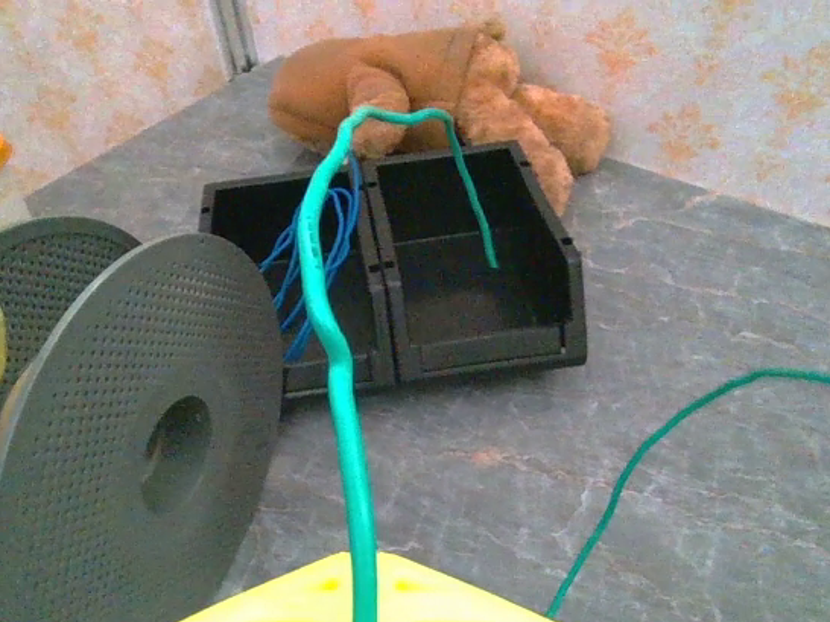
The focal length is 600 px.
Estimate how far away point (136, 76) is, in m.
0.721
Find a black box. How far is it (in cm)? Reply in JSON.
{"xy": [468, 315], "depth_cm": 44.3}
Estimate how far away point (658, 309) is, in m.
0.433
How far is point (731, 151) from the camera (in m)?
0.491
